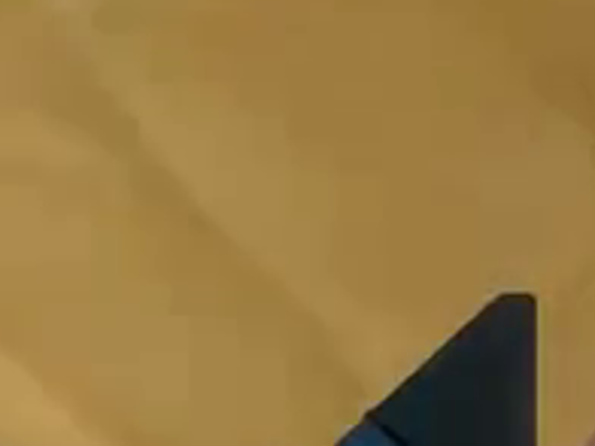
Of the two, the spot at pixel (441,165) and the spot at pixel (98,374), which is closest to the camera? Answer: the spot at pixel (441,165)
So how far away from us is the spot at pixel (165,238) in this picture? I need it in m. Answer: approx. 0.170 meters
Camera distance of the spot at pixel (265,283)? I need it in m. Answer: approx. 0.165 meters
